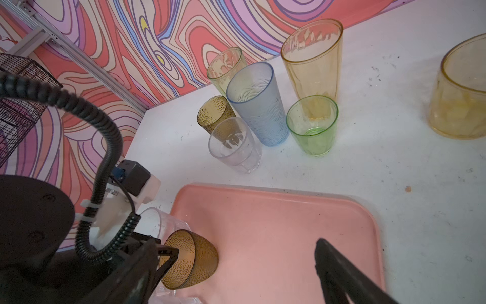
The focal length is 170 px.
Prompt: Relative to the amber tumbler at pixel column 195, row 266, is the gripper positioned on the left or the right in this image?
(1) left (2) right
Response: 2

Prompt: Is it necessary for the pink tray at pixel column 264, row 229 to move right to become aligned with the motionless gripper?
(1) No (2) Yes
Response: 1

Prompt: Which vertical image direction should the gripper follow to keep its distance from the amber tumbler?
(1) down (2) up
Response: 2

